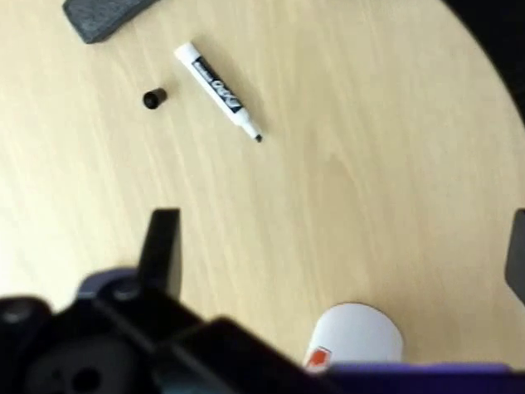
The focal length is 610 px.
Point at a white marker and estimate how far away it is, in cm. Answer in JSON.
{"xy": [188, 55], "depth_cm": 59.0}
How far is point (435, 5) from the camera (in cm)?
51.2
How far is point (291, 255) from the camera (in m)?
0.638
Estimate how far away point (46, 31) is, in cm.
63.8
